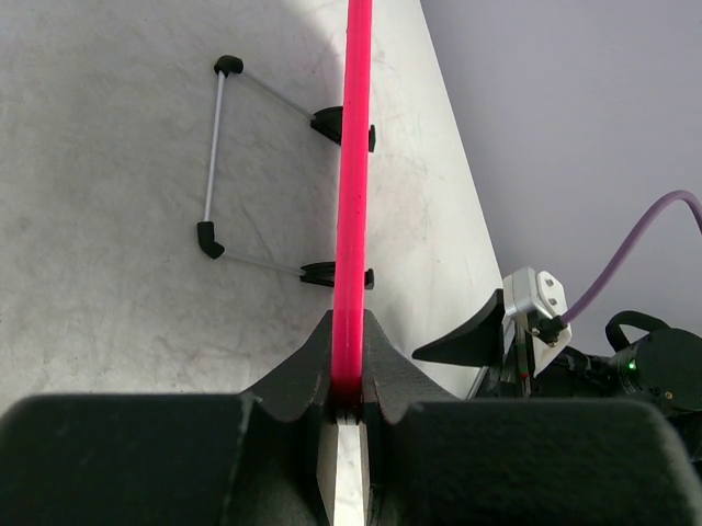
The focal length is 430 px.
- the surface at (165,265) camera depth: 27 centimeters
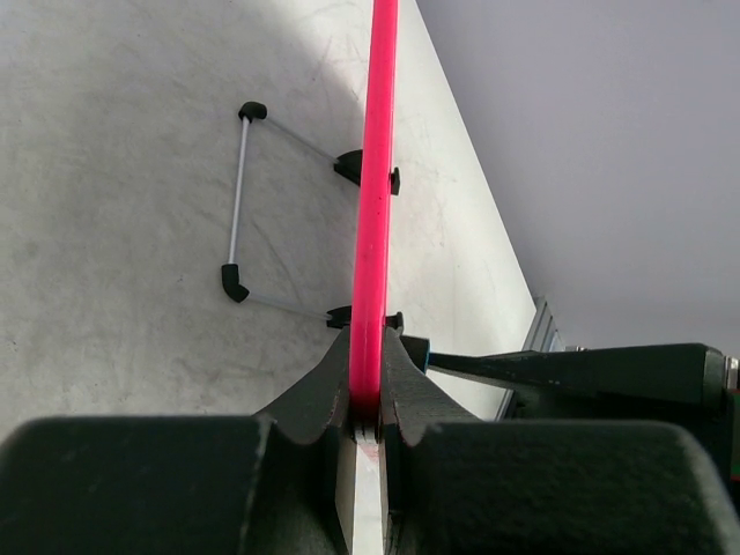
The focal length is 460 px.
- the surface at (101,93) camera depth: 26 centimeters
